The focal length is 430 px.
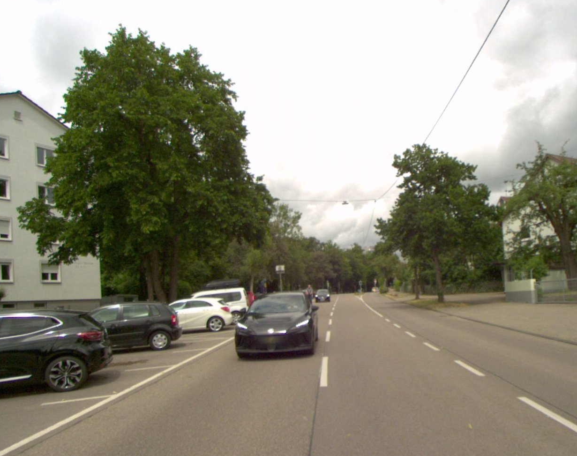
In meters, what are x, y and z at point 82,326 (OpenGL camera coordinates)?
(-3.65, -1.83, -8.05)

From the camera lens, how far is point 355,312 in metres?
27.0

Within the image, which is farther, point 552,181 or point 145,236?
point 552,181

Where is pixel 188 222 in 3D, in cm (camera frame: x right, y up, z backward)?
(-543, 18, -2538)

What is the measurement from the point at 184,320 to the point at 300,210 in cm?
5693

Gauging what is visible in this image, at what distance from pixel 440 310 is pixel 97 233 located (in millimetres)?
19771

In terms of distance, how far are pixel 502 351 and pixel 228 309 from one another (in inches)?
446

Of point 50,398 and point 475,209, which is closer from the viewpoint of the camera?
point 50,398

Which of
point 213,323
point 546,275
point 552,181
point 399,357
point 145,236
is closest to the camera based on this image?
point 399,357

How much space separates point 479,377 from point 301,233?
206 feet

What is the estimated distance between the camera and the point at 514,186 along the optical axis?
27.6 m

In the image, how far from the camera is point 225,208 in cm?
2082

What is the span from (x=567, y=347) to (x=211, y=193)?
52.8 ft

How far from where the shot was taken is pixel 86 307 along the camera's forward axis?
3200 centimetres

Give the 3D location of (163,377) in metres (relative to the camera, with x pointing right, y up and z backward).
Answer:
(-2.54, -3.11, -8.92)

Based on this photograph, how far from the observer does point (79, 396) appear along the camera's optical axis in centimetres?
762

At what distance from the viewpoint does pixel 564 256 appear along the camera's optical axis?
81.9ft

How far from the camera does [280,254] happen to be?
5006 centimetres

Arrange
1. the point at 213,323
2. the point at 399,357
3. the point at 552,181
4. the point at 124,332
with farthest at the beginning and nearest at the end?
the point at 552,181, the point at 213,323, the point at 124,332, the point at 399,357

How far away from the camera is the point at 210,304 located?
1783 centimetres

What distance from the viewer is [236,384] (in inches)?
301

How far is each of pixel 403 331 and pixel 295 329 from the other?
7436mm
